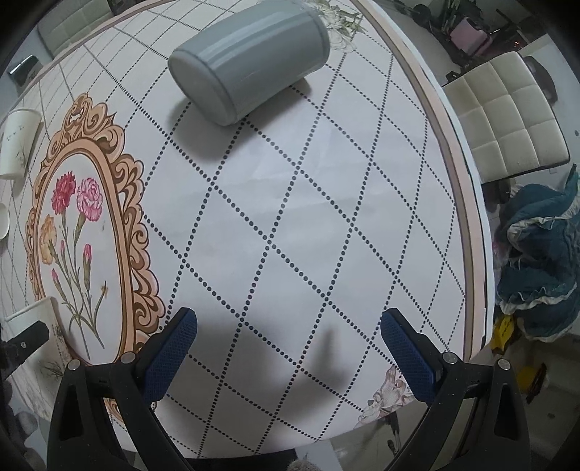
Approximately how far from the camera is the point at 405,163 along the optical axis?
182mm

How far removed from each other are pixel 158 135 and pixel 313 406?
280 millimetres

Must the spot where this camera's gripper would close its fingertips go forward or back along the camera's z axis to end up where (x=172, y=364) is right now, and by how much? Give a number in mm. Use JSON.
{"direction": "back", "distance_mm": 49}

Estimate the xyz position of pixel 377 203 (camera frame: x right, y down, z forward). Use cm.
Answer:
(7.6, -3.6, 17.7)

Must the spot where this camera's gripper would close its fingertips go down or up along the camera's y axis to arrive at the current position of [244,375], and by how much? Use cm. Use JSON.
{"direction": "down", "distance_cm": 7.0}

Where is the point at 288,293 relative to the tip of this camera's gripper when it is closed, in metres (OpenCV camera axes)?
(-0.001, -0.001, 0.037)

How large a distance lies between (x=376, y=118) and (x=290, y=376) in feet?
0.814

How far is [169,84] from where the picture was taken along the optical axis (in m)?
0.152

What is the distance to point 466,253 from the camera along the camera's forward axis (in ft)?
0.635

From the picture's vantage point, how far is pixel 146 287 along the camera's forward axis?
0.493ft

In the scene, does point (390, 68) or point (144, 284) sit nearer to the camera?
point (144, 284)

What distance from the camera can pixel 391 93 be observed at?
183 millimetres

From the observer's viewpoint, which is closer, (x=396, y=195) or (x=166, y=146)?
(x=166, y=146)

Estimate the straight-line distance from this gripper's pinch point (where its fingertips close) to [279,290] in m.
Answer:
0.037

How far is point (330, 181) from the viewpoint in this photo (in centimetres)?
17.1

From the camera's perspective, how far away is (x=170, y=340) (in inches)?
3.24

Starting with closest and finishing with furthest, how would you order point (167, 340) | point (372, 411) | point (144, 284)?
1. point (167, 340)
2. point (144, 284)
3. point (372, 411)

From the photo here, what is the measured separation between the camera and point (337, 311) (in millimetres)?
171

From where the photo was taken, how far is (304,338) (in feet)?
0.549

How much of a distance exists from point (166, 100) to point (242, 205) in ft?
0.433

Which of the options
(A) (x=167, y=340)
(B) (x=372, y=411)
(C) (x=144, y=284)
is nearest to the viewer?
(A) (x=167, y=340)

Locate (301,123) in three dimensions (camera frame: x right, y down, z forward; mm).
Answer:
(11, -103, 168)

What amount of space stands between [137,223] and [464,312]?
342mm

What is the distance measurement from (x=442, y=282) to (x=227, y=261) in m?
0.205

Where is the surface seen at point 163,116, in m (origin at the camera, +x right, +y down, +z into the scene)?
(-0.112, -0.116, 0.152)

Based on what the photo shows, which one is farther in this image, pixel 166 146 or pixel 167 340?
pixel 166 146

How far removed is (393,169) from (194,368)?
0.246 m
